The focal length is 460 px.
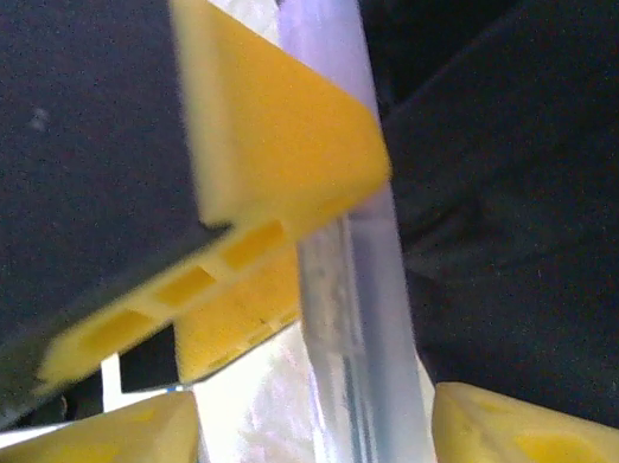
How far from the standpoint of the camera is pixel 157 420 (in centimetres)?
7.7

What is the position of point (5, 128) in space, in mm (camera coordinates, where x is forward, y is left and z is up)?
(55, 37, 12)

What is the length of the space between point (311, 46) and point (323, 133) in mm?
38

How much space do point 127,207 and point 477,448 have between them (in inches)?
2.37

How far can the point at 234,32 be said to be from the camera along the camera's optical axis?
63 mm

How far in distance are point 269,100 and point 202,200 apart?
0.019m

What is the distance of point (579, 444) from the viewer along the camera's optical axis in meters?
0.068

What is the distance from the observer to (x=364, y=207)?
0.274 ft

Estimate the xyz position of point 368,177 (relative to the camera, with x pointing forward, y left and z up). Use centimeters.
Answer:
(7.4, -0.9, 0.9)

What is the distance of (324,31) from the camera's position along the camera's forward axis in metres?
0.099

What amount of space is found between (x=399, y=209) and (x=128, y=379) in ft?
0.328

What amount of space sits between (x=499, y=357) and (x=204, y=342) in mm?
90

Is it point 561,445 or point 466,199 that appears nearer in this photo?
point 561,445

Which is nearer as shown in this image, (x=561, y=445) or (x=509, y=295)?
(x=561, y=445)

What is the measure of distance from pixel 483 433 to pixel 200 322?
0.076 metres

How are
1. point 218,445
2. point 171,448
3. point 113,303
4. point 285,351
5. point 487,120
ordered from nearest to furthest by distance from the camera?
1. point 113,303
2. point 171,448
3. point 487,120
4. point 285,351
5. point 218,445

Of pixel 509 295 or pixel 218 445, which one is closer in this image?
pixel 509 295

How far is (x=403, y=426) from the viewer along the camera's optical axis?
0.081 metres

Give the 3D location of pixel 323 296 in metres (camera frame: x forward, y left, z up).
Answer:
(0.085, -0.002, -0.012)

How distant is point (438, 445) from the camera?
0.090 meters

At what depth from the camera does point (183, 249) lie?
5.2 centimetres

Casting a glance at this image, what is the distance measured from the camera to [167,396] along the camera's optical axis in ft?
0.283

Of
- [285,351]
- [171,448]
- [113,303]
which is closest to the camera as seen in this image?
[113,303]
